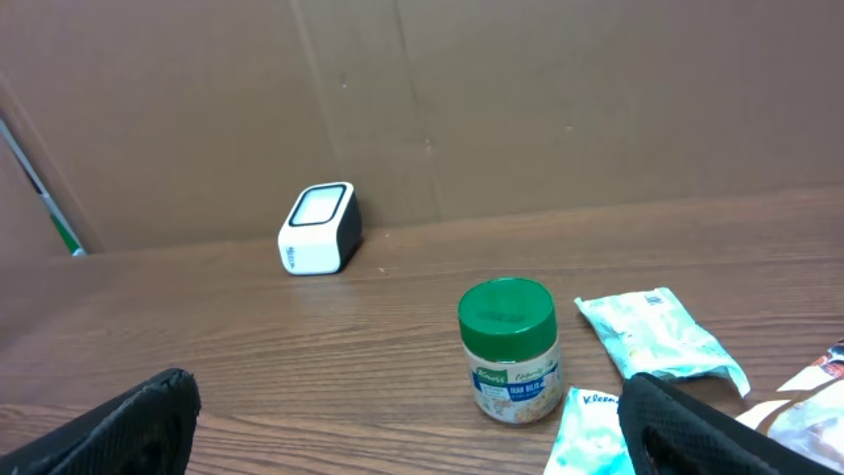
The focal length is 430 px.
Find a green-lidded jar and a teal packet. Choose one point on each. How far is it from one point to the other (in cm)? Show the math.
Green-lidded jar: pixel (505, 308), depth ≈ 28.6 cm
Teal packet: pixel (654, 341), depth ≈ 30.7 cm
Difference in the image plane ≈ 11.6 cm
Depth difference = 30.7 − 28.6 = 2.1 cm
Straight-line distance = √(difference in the image plane² + depth difference²) = √(11.6² + 2.1²) = 11.8 cm
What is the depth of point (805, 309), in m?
0.340
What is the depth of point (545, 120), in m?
0.554
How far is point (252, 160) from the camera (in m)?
0.704
